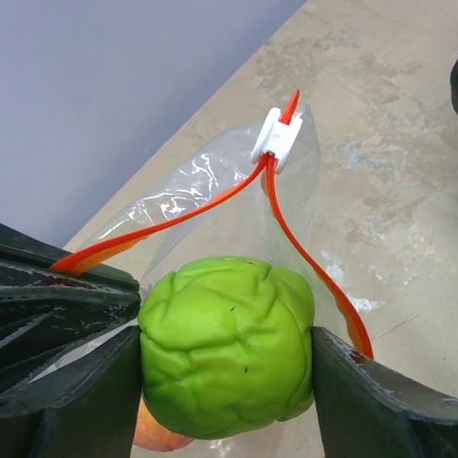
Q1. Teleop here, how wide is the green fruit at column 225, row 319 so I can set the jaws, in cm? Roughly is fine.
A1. 5 cm or so.

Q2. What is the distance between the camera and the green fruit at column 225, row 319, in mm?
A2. Roughly 119 mm.

